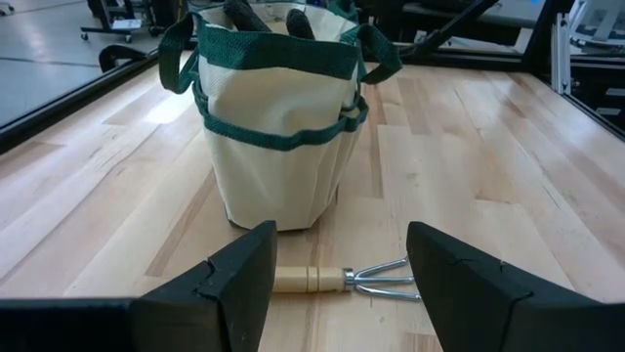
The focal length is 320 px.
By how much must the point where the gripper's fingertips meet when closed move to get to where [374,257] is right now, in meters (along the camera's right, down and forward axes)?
(0.036, 0.042, 0.135)

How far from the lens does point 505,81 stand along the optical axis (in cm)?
58.2

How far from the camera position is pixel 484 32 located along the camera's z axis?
795 millimetres

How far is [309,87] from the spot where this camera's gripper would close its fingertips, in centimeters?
10.2

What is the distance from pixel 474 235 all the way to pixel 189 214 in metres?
0.24

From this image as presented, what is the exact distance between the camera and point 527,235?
26.7cm

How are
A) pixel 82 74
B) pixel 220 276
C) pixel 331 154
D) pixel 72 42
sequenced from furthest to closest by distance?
1. pixel 72 42
2. pixel 82 74
3. pixel 331 154
4. pixel 220 276

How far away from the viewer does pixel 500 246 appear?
25.4cm

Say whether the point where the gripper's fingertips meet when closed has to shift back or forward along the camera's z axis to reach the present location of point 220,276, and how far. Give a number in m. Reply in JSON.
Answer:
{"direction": "back", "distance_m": 0.042}

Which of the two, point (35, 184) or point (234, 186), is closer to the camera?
point (234, 186)

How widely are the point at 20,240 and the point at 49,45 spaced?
14.065 ft

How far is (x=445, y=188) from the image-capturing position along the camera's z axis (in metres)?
0.32

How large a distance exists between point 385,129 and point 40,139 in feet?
1.35

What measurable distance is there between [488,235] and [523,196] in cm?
8.0

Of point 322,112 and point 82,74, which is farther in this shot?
point 82,74

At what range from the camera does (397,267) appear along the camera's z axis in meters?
0.24

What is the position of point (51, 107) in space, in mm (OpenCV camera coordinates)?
(-333, -90, 394)

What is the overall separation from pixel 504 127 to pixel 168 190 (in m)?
0.43

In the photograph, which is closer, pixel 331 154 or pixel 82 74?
pixel 331 154

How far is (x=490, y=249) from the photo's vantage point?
0.832 feet

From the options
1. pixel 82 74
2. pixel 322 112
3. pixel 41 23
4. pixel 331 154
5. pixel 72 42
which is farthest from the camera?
pixel 41 23

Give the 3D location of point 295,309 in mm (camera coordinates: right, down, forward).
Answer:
(-13, 85, 205)

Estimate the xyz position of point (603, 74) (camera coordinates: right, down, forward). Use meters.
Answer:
(0.559, -0.202, 0.608)

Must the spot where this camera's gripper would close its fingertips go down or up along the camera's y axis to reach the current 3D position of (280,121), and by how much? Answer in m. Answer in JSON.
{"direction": "up", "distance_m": 0.053}

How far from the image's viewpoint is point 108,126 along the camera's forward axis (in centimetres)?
39.0

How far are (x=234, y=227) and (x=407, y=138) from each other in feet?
0.80

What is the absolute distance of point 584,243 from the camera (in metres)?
0.26
